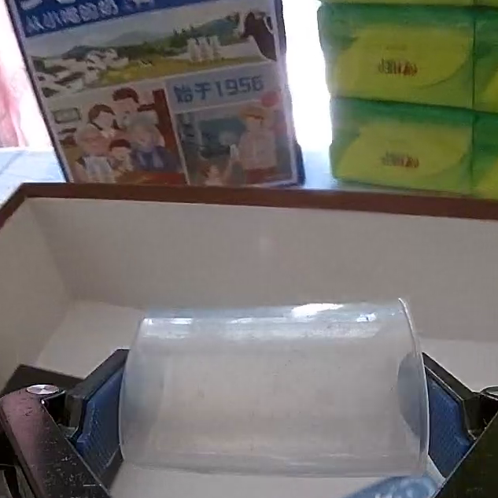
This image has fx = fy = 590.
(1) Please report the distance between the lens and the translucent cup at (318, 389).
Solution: 11.6 cm
